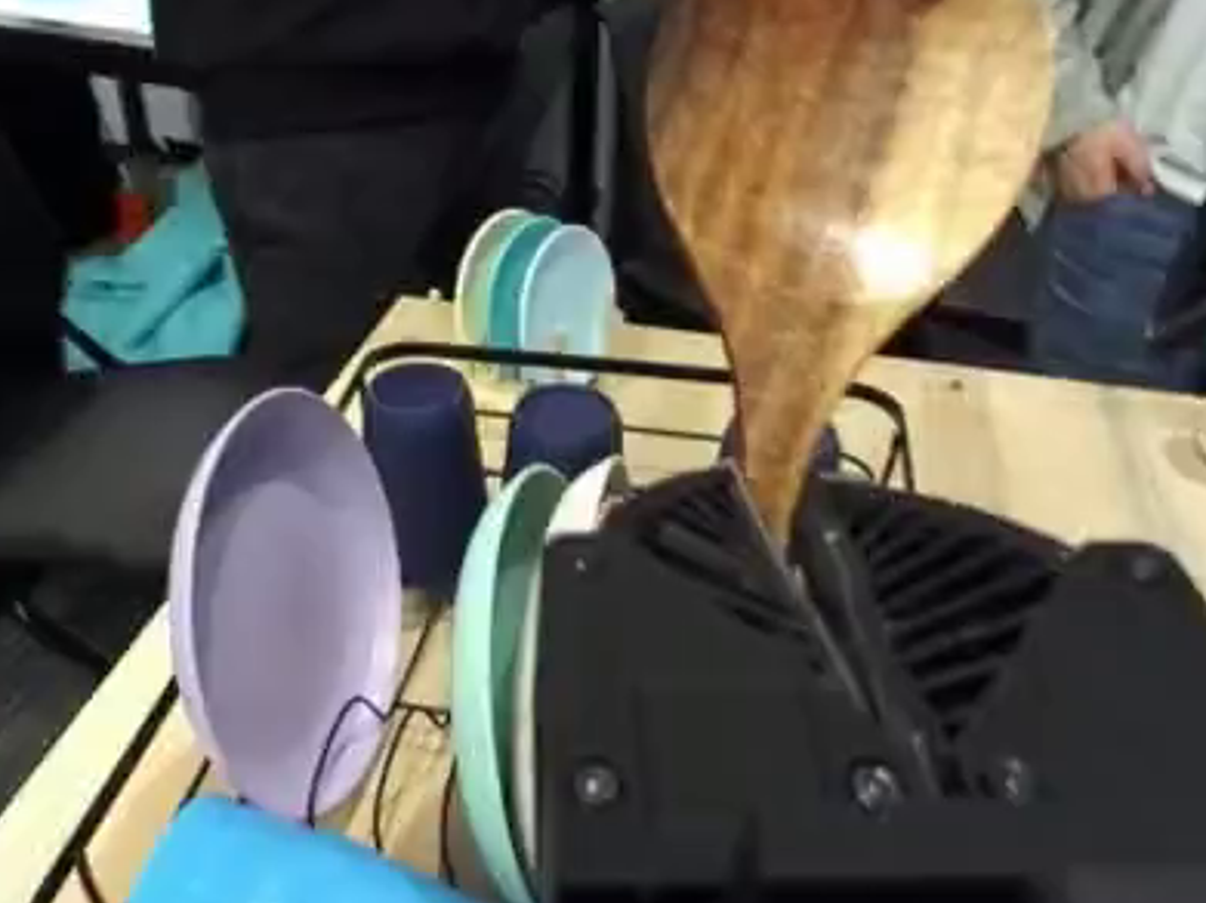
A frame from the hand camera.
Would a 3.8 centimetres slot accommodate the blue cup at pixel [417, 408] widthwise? no
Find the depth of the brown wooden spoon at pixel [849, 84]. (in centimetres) I'd say 19.5 centimetres.
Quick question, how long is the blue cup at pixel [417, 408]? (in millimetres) around 125 millimetres
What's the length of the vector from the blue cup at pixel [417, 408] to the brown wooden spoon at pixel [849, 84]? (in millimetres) Somewhere around 375 millimetres.
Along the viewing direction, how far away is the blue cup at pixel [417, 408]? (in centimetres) 55.0 centimetres or so.
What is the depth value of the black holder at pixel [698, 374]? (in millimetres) About 638 millimetres from the camera.
